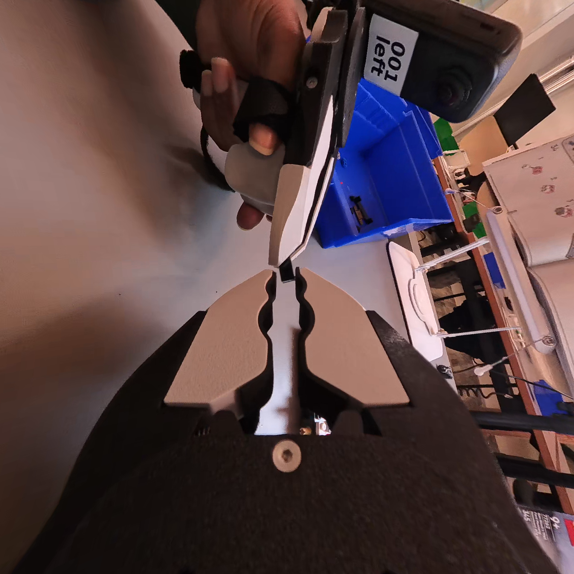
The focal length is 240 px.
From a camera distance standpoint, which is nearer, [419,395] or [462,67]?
[419,395]

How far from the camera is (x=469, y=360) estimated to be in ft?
11.404

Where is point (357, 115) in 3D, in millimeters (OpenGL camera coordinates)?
(108, 264, -370)

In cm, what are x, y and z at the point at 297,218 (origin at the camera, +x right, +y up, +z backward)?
(0.6, 3.7, -13.2)

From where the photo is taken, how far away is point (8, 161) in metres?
0.116

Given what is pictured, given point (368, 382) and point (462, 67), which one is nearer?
point (368, 382)

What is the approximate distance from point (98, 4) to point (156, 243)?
0.182 m

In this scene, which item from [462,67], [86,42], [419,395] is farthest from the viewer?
[86,42]

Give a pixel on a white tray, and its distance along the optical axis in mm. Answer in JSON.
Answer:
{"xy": [416, 295], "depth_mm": 460}

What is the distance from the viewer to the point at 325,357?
0.076m

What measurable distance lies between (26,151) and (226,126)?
106 millimetres

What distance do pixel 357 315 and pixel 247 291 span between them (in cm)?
4.8

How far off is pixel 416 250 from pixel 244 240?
517 mm

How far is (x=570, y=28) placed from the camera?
320.1cm

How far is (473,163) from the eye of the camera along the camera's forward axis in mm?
1716

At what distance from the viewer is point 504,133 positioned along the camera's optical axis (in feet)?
5.060

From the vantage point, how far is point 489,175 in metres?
0.383

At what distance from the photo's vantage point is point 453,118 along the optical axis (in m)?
0.155
